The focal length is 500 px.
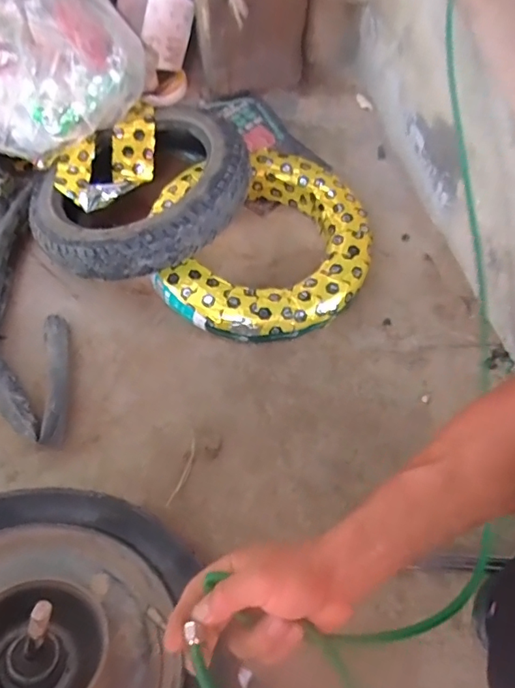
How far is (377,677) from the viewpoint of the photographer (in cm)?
55.7

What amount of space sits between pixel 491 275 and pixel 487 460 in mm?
503

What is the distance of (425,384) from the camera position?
0.757 metres

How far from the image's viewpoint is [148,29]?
3.287 feet

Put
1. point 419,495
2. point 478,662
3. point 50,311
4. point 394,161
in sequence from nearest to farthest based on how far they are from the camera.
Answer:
point 419,495
point 478,662
point 50,311
point 394,161

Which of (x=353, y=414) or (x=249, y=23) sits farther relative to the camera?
(x=249, y=23)

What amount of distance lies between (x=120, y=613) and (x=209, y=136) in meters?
0.692

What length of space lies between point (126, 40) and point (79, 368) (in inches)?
22.29

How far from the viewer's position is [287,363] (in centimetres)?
77.5

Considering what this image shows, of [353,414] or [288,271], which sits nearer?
[353,414]

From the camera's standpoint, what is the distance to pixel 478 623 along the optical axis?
580 mm

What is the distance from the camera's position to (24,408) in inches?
26.98

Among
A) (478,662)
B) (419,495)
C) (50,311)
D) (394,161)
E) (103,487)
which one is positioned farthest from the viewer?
(394,161)

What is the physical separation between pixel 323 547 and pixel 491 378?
492 mm

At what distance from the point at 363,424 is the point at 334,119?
0.710 metres

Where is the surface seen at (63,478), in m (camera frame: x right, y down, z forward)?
(-0.256, 0.178, 0.660)

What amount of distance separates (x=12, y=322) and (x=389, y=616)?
0.684 meters

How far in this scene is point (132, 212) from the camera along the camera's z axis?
36.81 inches

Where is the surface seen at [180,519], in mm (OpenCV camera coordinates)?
(-98, 226, 641)

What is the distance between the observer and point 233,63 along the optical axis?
1.040 meters

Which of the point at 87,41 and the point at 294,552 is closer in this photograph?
the point at 294,552

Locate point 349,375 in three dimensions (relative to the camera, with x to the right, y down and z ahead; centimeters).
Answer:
(14.1, 4.9, 77.1)

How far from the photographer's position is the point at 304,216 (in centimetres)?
93.5
